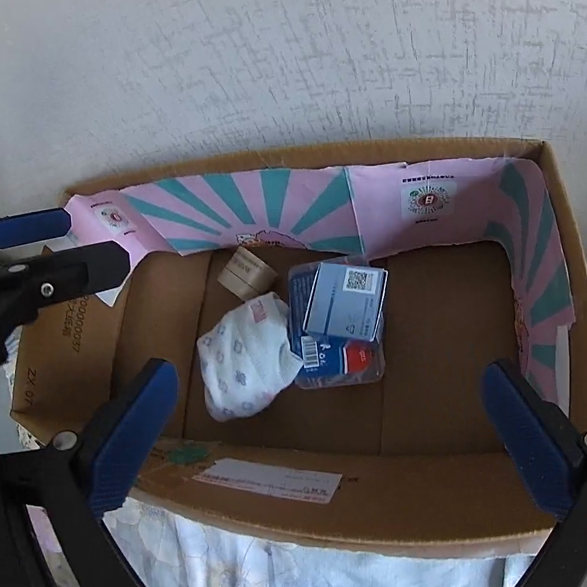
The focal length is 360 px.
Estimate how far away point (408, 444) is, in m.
0.185
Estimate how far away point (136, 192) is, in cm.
19.3
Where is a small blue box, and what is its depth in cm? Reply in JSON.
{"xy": [345, 301], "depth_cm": 18.4}
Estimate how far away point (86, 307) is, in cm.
21.7
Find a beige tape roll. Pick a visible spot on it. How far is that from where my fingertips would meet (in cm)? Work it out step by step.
Where the fingertips would meet: at (330, 354), depth ≈ 12.9 cm
Beige tape roll: at (248, 274), depth ≈ 23.1 cm
Forward = object depth − fingertip depth = 23.1 − 12.9 = 10.2 cm
Right of the fingertips ≈ -5.2 cm
Down from the fingertips ≈ -2.4 cm
Distance = √(forward² + right² + down²) = √(10.2² + (-5.2)² + (-2.4)²) = 11.7 cm
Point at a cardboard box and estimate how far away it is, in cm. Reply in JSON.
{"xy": [572, 236], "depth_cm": 12.3}
